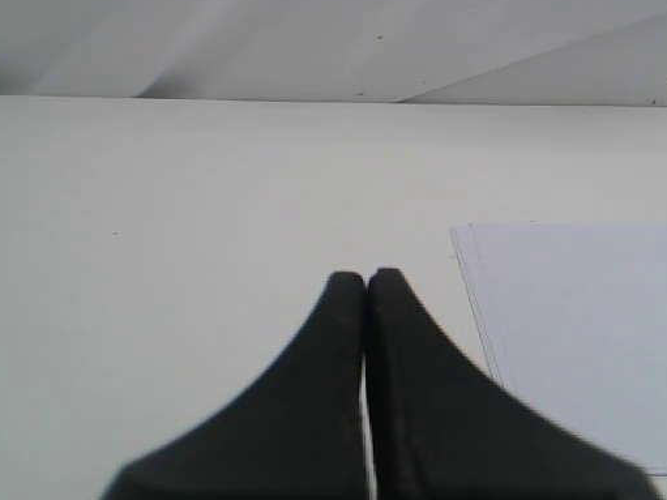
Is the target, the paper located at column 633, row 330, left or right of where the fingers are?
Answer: Right
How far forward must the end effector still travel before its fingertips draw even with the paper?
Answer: 24.6 centimeters
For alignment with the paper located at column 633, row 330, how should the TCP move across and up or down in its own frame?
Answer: Right by 17.1 centimeters, down by 16.6 centimeters
